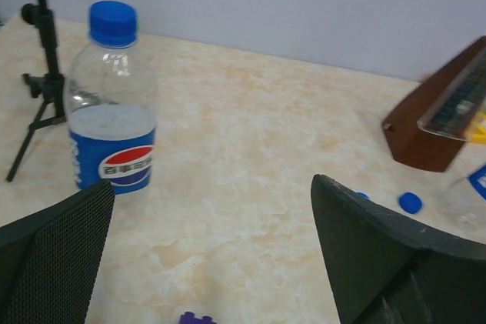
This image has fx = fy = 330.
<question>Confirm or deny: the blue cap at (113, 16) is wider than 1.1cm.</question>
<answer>Yep</answer>
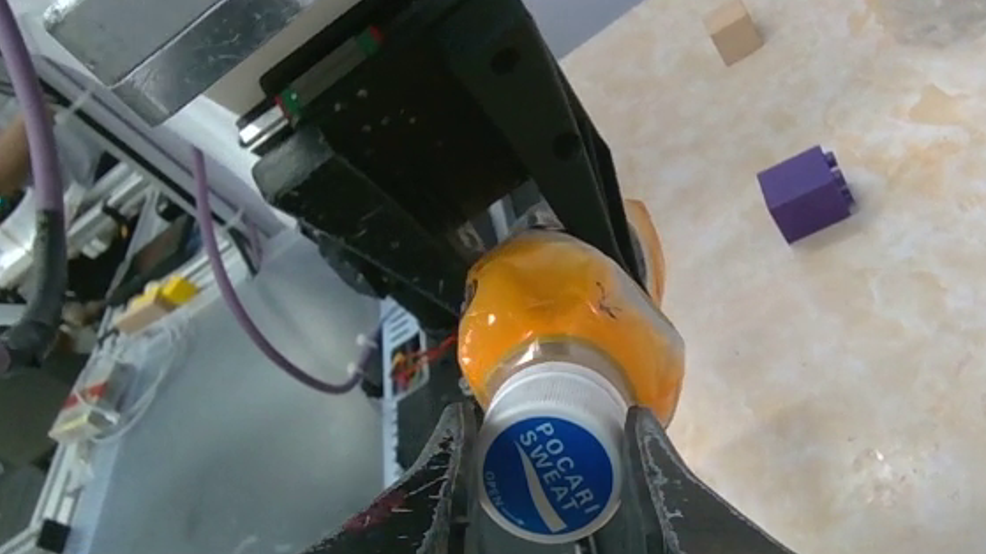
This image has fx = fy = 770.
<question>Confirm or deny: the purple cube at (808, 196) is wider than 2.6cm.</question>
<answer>Yep</answer>
